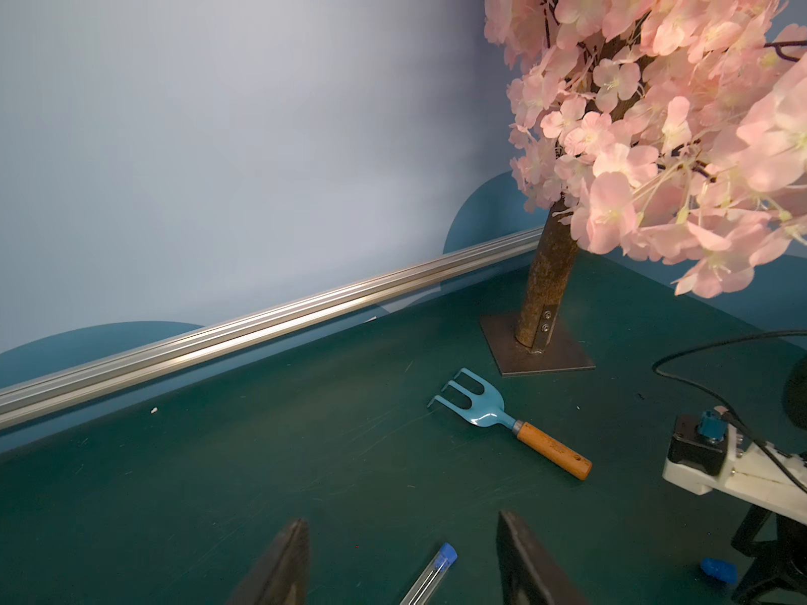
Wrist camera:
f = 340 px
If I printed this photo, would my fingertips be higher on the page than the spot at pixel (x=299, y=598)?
Yes.
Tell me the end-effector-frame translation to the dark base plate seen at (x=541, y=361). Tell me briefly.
Move 200 mm right, 173 mm down and 348 mm forward.
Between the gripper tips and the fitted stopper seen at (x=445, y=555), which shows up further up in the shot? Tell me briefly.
The gripper tips are further up in the shot.
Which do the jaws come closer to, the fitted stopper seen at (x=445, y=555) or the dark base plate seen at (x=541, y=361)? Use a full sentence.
Between the fitted stopper seen at (x=445, y=555) and the dark base plate seen at (x=541, y=361), the closer to the fingers is the fitted stopper.
